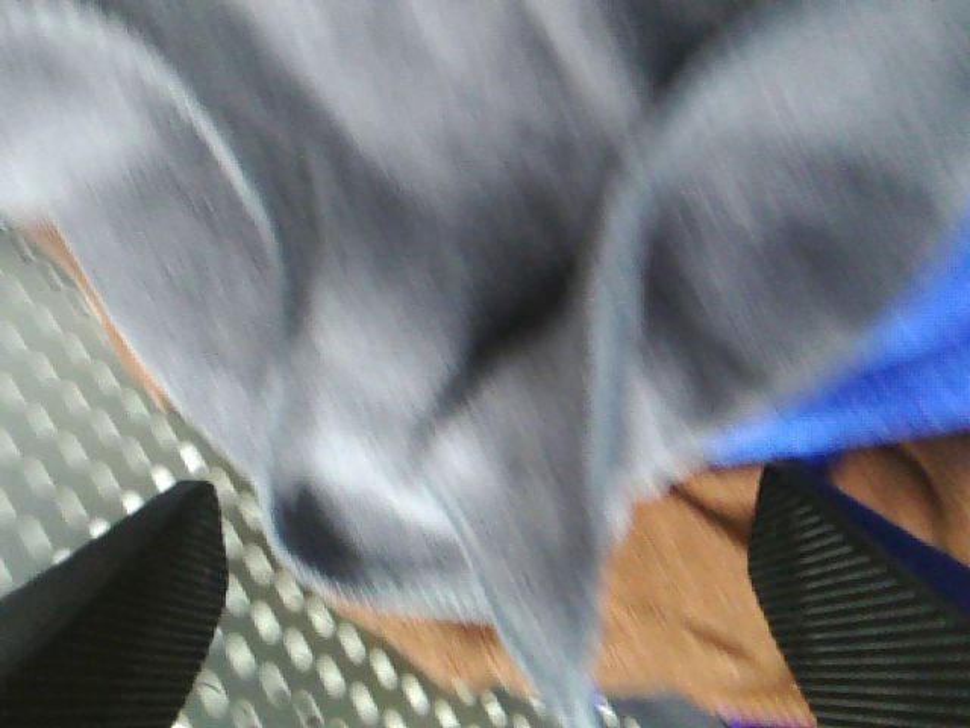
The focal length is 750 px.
(1) displacement to the towel at pixel x=455, y=272, fingertip origin, gripper axes
Use centimetres.
Solution: 0.5 cm to the left / 3.2 cm up / 3.8 cm forward
